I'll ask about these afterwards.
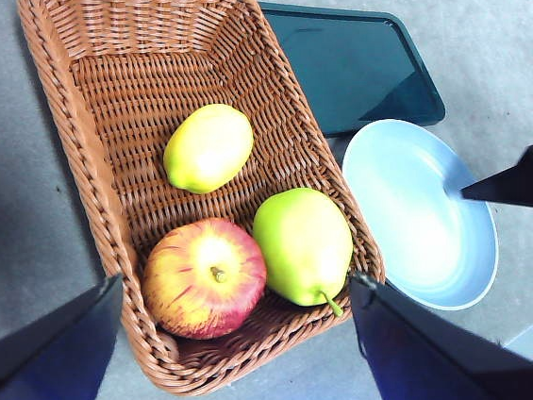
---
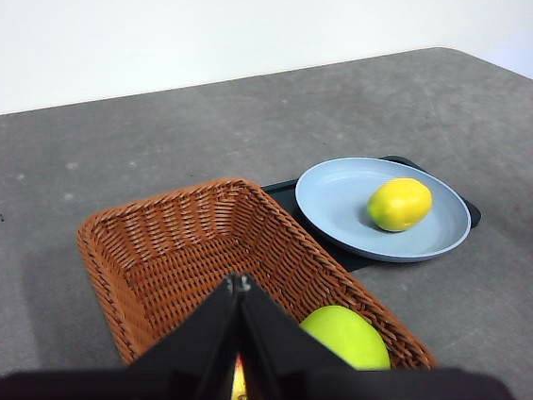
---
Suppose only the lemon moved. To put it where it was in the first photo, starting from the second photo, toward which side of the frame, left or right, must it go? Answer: left
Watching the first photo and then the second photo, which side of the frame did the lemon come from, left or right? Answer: left
